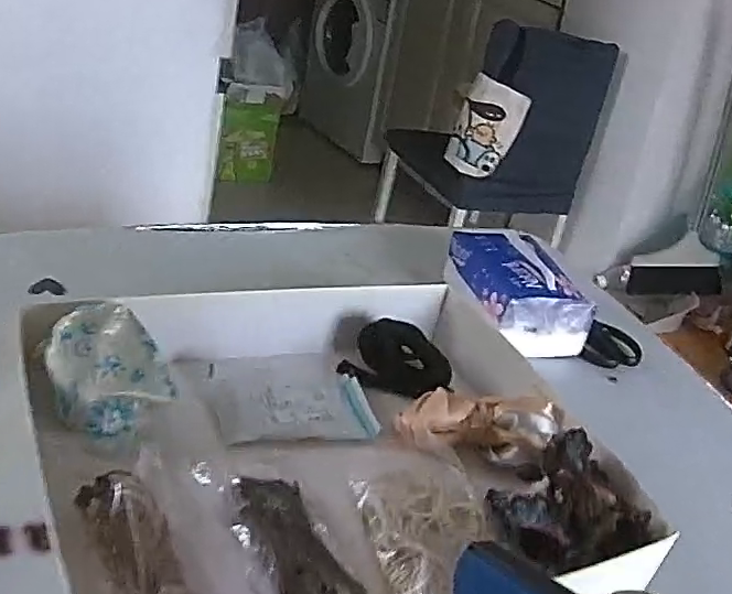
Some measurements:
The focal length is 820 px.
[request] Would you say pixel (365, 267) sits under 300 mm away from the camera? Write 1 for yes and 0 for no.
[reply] 0
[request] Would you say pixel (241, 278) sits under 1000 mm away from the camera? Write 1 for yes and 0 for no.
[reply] 1
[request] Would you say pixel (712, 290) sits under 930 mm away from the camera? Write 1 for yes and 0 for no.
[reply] 0
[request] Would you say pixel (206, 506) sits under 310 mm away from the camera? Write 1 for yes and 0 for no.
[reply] 0
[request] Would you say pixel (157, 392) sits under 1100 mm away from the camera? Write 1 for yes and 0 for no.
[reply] 1
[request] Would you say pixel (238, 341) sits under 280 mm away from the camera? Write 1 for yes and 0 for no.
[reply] 0
